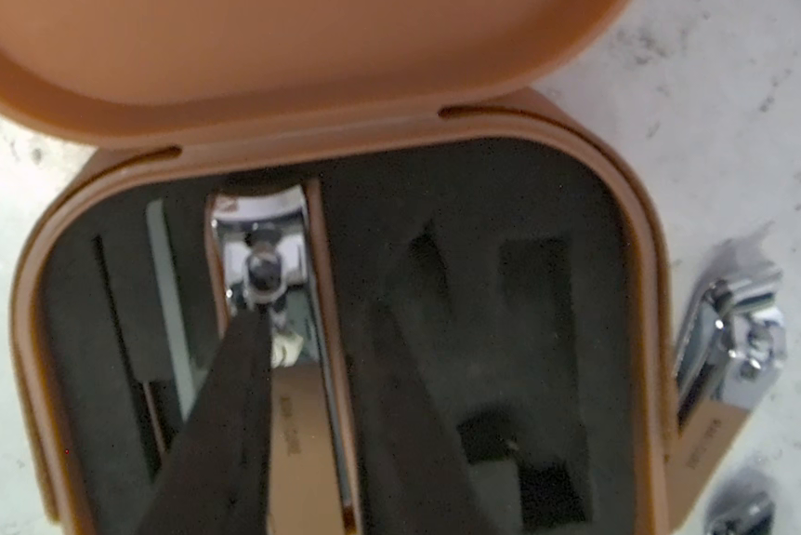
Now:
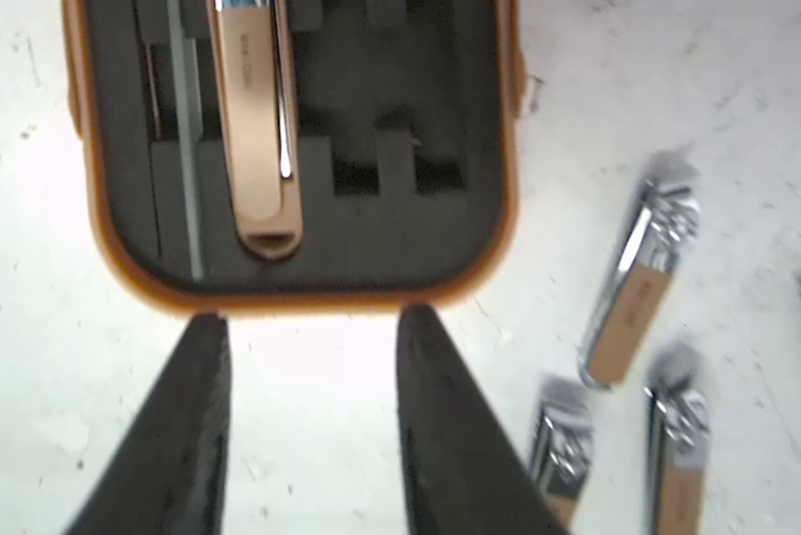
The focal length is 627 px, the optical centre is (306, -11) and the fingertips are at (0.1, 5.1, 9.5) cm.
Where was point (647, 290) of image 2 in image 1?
[715, 428]
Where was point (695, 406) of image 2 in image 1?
out of view
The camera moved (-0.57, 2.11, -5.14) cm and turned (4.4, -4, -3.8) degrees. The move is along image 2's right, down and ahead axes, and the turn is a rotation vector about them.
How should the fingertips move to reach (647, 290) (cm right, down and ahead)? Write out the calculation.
In image 1: (715, 428)
Lens distortion: small
Without the rotation = (715, 428) rotated by (-4.4, 4, 3.8) degrees = (774, 561)
Shift in y = 561 − 290 = 271 px
Pixels from centre = 561 − (-11) = 572 px
Depth = (focal length × move down − pixels from centre × move ahead) / shift = (627 × 2.11 − 572 × (-5.14)) / 271 = (1322.97 − (-2940.08)) / 271 = 4263.05 / 271 = 15.7 cm
Right of the camera ≈ 8.5 cm
Down from the camera ≈ 7.0 cm
From the fingertips = (right, down, depth) − fingertips = (8.5, 7.0, 15.7) − (0.1, 5.1, 9.5) = (8.4, 1.9, 6.2) cm
If I closed now, would that point be between the fingertips? no
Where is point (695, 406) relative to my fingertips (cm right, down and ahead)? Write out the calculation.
In image 1: out of view, so can't triangulate
Depth by eye ≈ 16.3 cm
Right of the camera ≈ 10.1 cm
Down from the camera ≈ 10.1 cm
From the fingertips = (right, down, depth) − fingertips = (10.1, 10.1, 16.3) − (0.1, 5.1, 9.5) = (10.0, 5.0, 6.8) cm
If I closed now, would that point be between the fingertips? no
